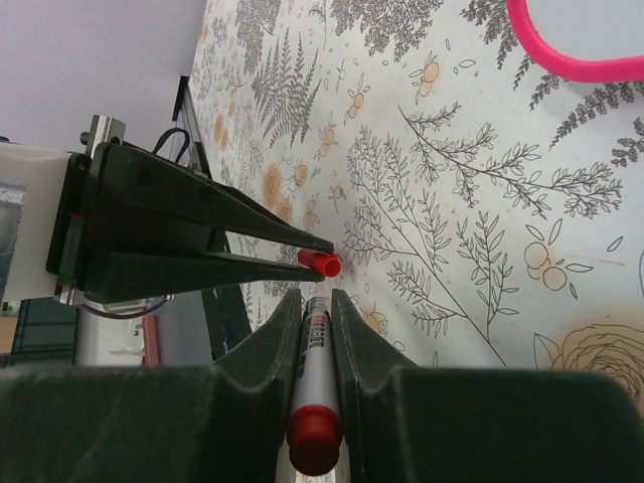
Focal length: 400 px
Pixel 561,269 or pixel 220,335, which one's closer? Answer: pixel 561,269
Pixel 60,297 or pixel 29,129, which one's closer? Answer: pixel 60,297
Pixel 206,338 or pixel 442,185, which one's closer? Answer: pixel 442,185
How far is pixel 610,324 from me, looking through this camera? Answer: 4.8 inches
